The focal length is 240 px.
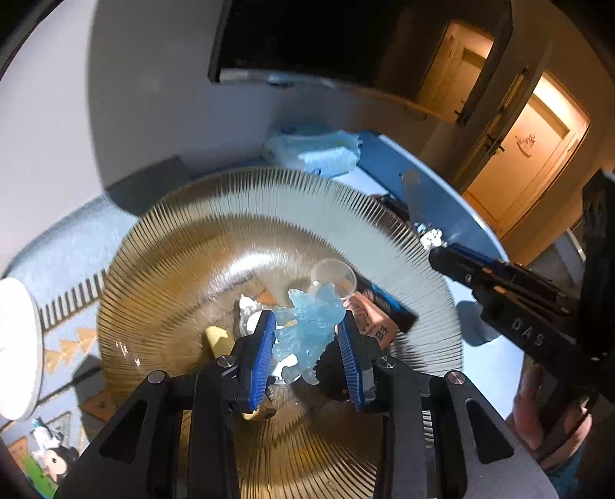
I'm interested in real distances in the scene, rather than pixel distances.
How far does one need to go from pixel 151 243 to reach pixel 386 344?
0.20 meters

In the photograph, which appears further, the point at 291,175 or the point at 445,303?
the point at 291,175

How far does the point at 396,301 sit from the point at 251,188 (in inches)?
6.81

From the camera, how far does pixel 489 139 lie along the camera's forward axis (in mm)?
1036

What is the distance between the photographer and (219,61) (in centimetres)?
10.3

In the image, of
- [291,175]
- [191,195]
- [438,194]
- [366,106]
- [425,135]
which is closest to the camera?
[191,195]

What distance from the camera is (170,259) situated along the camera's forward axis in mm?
167

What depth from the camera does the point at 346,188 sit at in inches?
8.93

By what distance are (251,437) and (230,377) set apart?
0.377 feet

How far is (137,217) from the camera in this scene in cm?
21.4

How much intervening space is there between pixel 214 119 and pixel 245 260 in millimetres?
177

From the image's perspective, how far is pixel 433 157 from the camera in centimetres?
110.0

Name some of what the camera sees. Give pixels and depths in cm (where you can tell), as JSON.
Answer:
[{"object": "translucent blue figurine", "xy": [308, 338], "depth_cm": 11.5}, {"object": "copper-coloured packet", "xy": [375, 323], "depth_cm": 19.5}, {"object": "ribbed amber glass plate", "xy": [269, 200]}, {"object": "small clear cup", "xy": [333, 275]}]

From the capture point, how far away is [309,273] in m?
0.24

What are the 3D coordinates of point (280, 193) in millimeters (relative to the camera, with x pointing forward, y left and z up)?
(228, 24, 63)

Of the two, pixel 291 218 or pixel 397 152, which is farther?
pixel 397 152

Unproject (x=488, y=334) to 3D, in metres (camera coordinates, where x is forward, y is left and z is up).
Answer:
(0.259, -0.275, -0.117)

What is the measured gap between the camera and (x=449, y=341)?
0.16m
